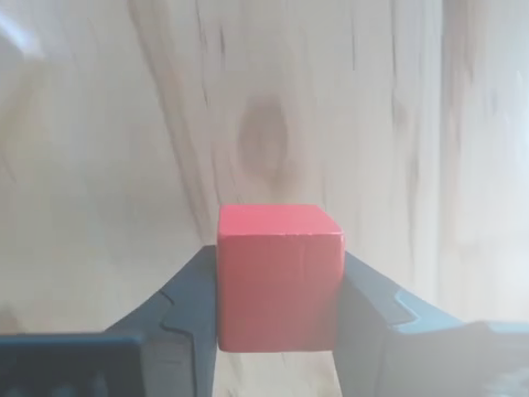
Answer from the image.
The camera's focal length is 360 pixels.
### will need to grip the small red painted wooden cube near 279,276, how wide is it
2.9 centimetres

